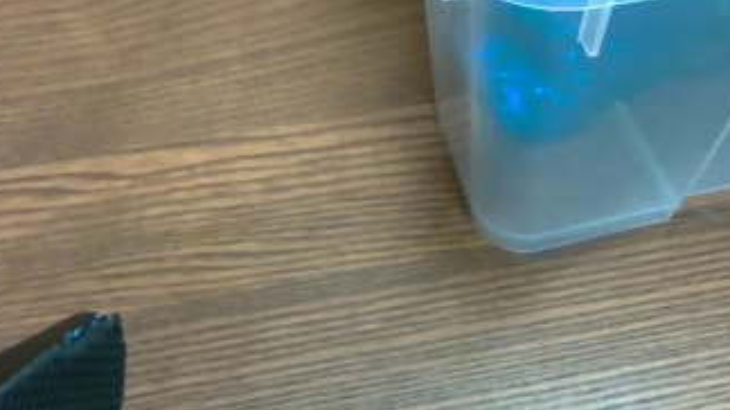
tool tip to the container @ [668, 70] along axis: 10.8 centimetres.
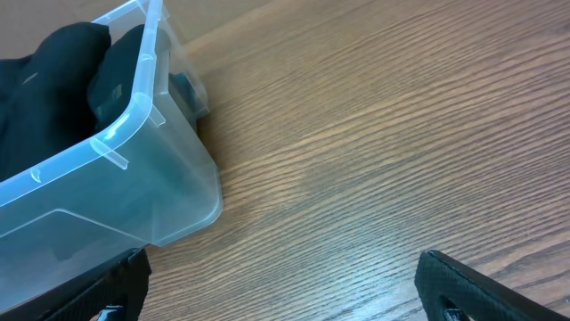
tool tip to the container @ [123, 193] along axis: 11.2 centimetres.
